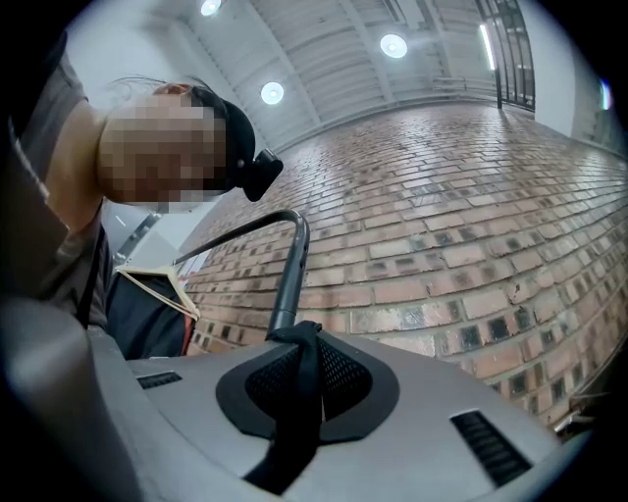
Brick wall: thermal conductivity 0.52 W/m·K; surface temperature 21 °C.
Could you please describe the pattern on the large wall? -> The wall has rows of reddish-brown bricks, some with dark patches, separated by mortar lines.
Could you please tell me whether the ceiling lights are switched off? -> No, the ceiling lights are switched on.
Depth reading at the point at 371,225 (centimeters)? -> approximately 48.7 cm
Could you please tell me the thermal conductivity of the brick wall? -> 0.52 W/m·K
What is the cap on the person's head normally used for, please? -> Shading the face and eyes
